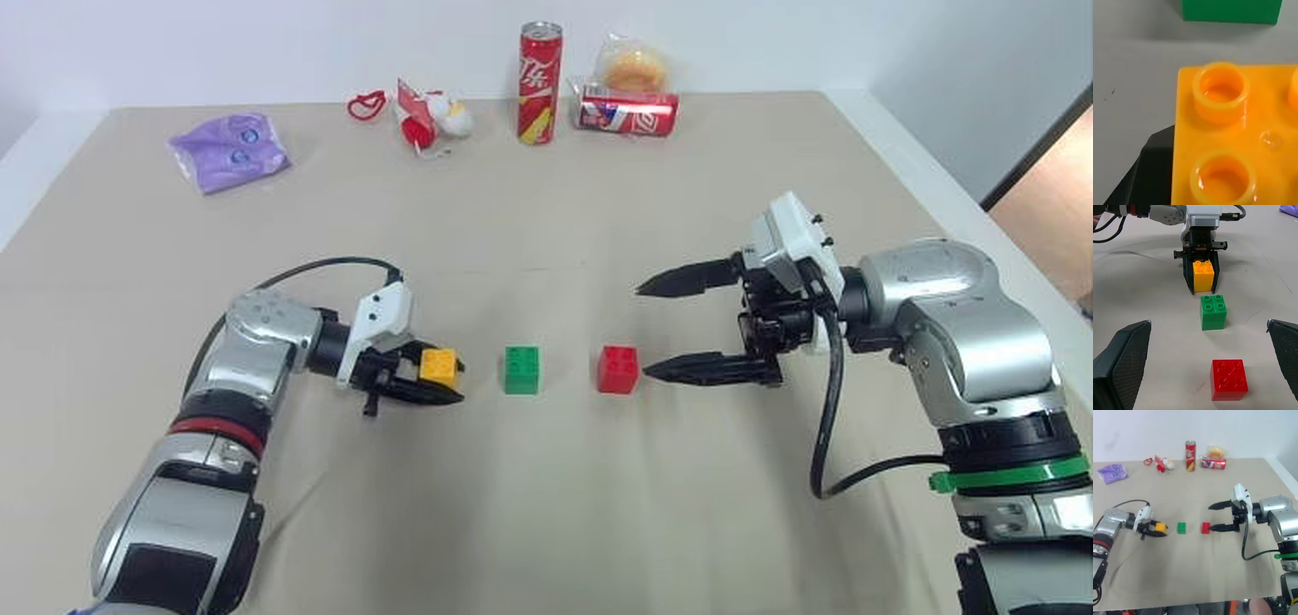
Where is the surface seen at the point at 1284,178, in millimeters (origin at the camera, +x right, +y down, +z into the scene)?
(15, 12, 62)

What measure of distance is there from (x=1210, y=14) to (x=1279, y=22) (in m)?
0.023

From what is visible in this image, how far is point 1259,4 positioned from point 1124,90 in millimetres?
49

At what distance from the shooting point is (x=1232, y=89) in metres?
0.072

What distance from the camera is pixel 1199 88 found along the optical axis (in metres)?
0.068

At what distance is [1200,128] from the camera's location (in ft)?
0.225

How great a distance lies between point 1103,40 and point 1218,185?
3.10 inches

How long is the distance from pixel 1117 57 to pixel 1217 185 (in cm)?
7.1

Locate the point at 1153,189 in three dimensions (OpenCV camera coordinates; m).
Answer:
(-0.008, 0.016, 0.071)

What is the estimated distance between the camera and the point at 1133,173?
7.7 centimetres

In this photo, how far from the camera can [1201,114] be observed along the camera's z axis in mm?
69

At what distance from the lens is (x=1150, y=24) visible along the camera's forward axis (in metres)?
0.129

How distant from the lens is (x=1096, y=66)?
120mm

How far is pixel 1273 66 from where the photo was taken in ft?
0.244

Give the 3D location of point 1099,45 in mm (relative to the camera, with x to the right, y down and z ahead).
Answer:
(-30, -18, 124)

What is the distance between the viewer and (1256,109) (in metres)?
0.070
